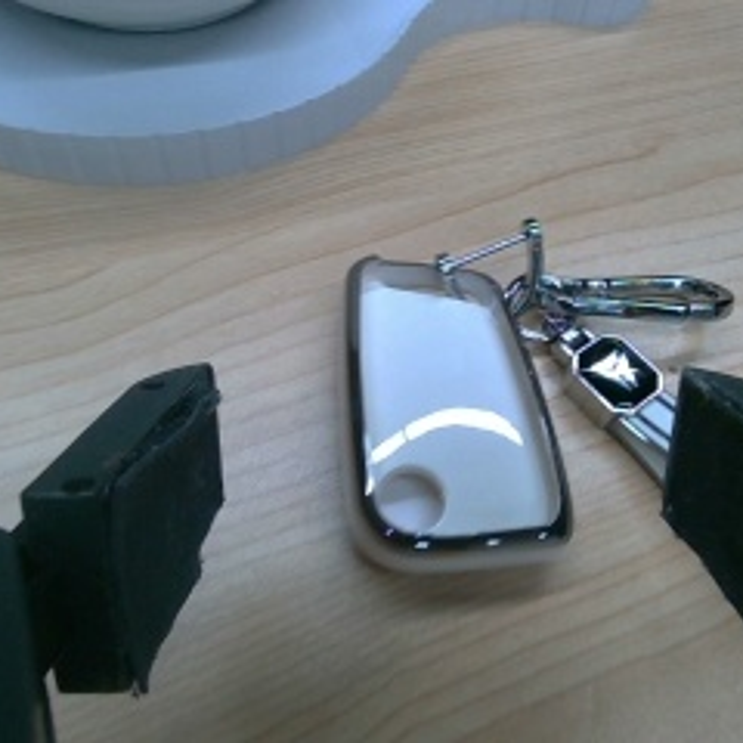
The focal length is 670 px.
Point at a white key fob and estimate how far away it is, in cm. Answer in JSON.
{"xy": [456, 487], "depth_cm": 12.3}
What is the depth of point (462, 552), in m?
0.117
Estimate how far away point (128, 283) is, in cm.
15.8
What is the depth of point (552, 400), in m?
0.150
